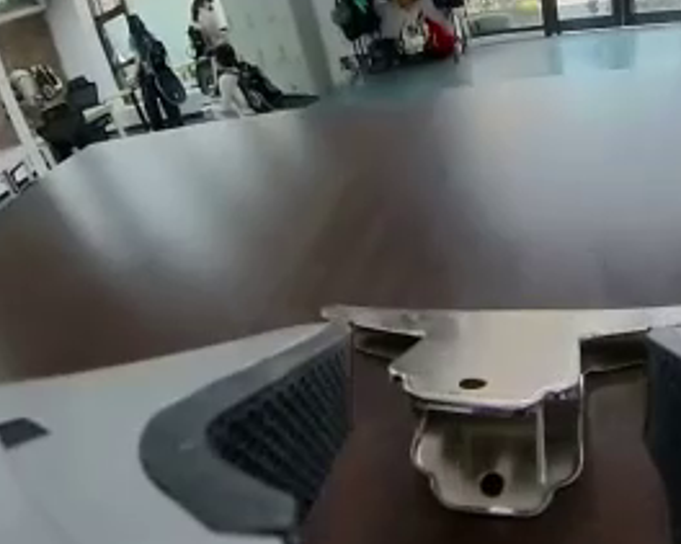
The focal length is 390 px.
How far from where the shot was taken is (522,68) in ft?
8.54

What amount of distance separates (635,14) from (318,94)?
3.62 metres

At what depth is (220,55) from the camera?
337.9cm

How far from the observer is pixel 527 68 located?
257.0 centimetres

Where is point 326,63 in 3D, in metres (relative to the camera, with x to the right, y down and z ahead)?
(-0.279, -2.279, 4.087)

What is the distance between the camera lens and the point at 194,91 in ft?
17.48

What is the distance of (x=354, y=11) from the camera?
3332 millimetres

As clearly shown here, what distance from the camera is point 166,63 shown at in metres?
4.71

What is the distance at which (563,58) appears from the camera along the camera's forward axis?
8.272 feet

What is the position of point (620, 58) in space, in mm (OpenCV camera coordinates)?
(2132, -1598, 2180)

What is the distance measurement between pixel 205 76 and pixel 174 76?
0.59 metres

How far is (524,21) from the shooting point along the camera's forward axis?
10.435ft

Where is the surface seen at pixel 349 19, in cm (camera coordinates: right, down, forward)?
(-5.8, -243.3, 340.3)

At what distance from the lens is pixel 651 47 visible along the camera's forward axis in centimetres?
216.2
